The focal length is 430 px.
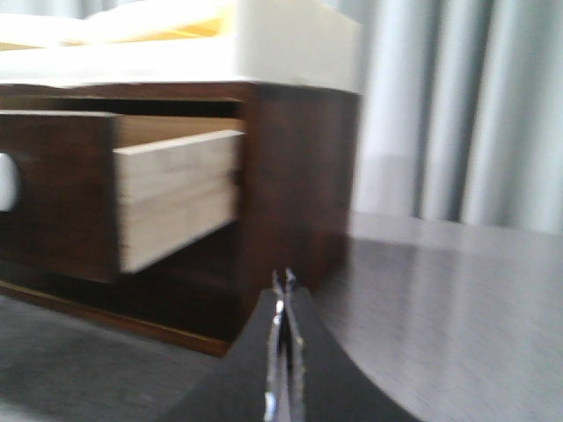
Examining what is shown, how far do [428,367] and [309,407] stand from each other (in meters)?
0.29

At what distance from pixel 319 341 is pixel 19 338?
367 millimetres

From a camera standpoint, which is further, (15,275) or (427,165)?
(427,165)

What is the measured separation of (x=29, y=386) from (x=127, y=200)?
19.3 cm

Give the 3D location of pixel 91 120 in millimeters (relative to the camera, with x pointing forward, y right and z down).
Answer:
(182, -81, -34)

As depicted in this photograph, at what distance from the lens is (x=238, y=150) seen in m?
0.29

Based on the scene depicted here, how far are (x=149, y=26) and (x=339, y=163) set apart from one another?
0.21 m

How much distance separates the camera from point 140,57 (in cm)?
31.7

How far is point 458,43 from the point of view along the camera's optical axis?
66.1 centimetres

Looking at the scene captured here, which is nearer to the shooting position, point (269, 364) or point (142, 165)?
point (269, 364)

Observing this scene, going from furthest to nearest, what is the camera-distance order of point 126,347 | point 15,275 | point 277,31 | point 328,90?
point 15,275 > point 328,90 > point 126,347 > point 277,31

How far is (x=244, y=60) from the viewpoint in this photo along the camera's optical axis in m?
0.29

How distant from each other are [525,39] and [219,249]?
58.5cm

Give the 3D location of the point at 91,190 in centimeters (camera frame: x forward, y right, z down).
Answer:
(19.1, -8.6, -0.5)

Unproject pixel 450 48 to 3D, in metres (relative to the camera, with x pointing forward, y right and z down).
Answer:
(0.664, 0.254, -0.234)

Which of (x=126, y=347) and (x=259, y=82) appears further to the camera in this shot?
(x=126, y=347)

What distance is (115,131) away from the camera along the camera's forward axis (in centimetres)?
18.6

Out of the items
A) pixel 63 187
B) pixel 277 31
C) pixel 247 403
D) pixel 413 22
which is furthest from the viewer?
pixel 413 22

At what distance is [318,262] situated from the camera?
0.43m

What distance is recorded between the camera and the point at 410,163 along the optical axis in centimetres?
73.2

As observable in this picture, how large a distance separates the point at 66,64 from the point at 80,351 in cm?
23.1

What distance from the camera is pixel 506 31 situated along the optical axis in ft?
2.09

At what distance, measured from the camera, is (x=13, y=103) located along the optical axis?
1.275 feet
